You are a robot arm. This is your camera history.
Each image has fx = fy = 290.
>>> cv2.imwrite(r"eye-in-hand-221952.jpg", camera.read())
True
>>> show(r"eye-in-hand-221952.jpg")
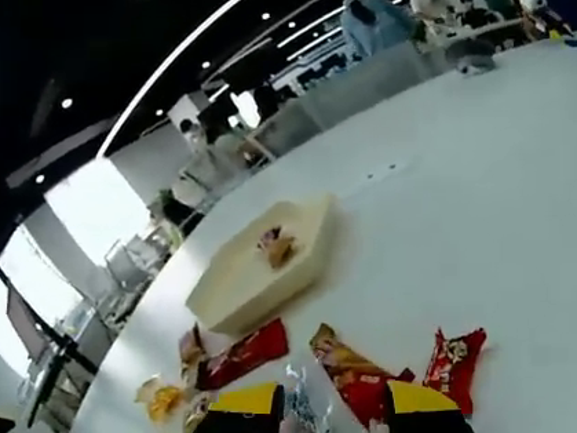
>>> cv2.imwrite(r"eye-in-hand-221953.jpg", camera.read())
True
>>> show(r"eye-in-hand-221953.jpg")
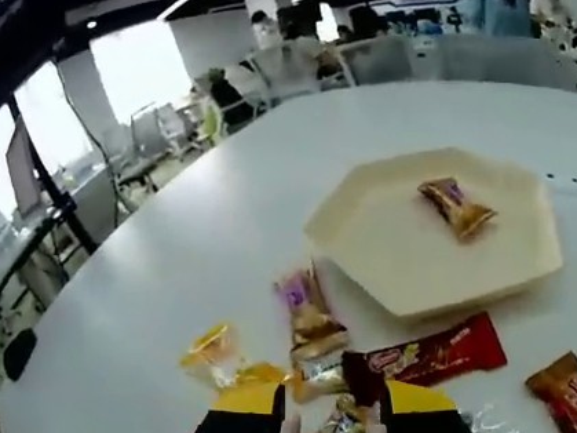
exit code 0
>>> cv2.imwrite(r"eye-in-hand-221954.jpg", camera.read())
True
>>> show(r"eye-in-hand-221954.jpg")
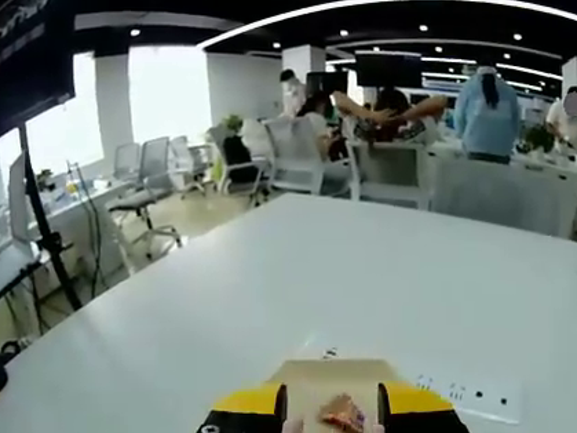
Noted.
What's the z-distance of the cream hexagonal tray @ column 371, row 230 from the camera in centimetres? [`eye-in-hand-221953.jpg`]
About 24.8 cm from the camera.
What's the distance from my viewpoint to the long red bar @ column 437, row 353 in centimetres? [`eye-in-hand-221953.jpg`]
Its depth is about 13.3 cm.
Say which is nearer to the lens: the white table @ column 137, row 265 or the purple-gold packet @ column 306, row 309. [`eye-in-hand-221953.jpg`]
It's the purple-gold packet.
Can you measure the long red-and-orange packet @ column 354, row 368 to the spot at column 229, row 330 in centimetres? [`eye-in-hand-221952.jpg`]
Roughly 13.7 cm.
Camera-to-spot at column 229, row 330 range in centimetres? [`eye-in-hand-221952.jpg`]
Approximately 24.3 cm.
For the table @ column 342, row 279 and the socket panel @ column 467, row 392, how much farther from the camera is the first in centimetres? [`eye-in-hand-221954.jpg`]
That's about 26.4 cm.
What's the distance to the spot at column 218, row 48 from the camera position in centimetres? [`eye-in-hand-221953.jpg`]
The depth is 522.5 cm.
